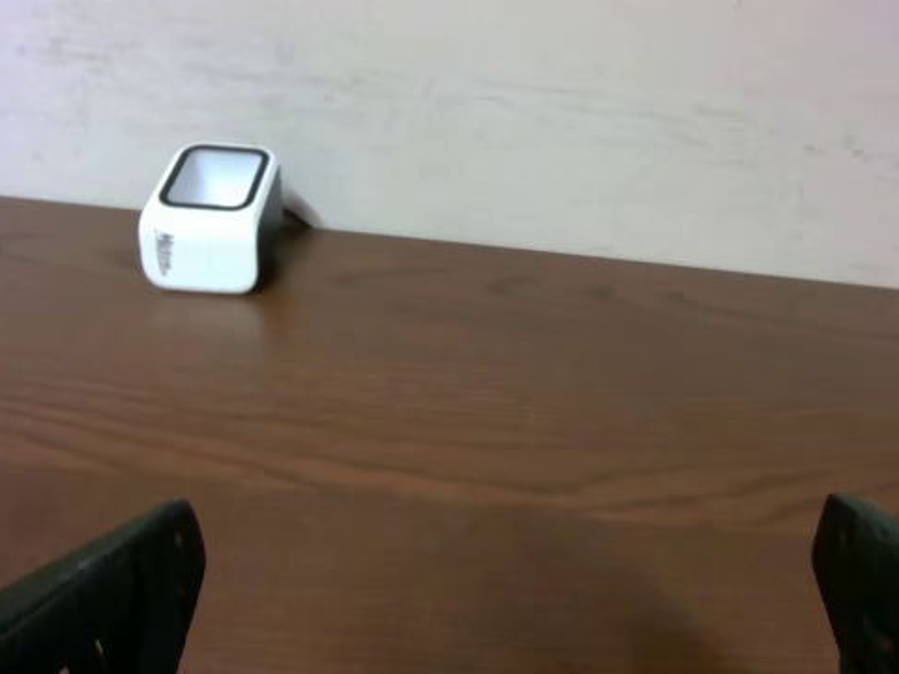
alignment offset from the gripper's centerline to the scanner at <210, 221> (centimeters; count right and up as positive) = (-21.6, -3.9)
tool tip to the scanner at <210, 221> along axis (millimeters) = 369
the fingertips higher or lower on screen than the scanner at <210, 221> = lower
